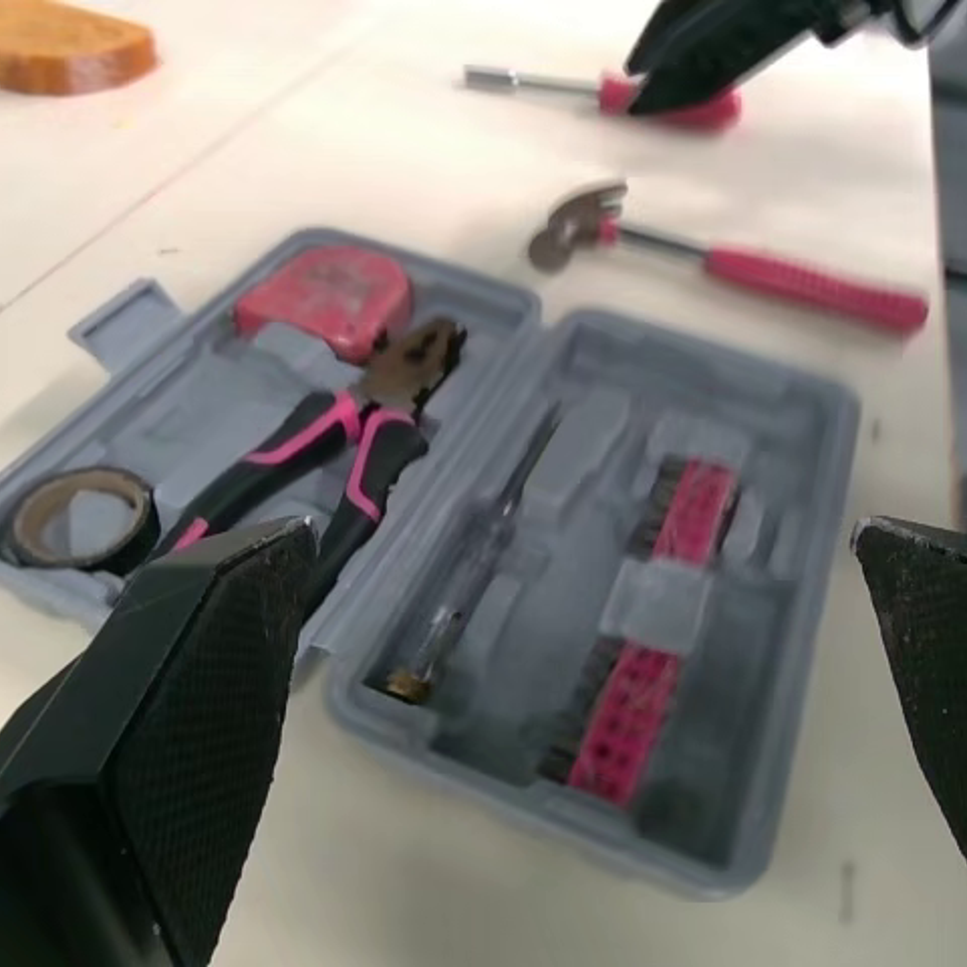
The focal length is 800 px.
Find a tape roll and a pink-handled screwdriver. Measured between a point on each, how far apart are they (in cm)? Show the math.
Tape roll: at (43, 504), depth ~ 25.3 cm
Pink-handled screwdriver: at (611, 91), depth ~ 48.8 cm
Difference in the image plane ~ 32.2 cm
Depth difference = 48.8 - 25.3 = 23.5 cm
Total distance = sqrt(difference in the image plane**2 + depth difference**2) = sqrt(32.2**2 + 23.5**2) = 39.9 cm
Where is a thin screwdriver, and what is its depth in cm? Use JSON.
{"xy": [486, 534], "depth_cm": 25.4}
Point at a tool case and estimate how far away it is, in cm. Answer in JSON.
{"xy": [647, 393], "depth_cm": 30.7}
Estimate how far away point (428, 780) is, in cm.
19.7
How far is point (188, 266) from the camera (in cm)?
36.2
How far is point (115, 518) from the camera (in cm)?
25.3
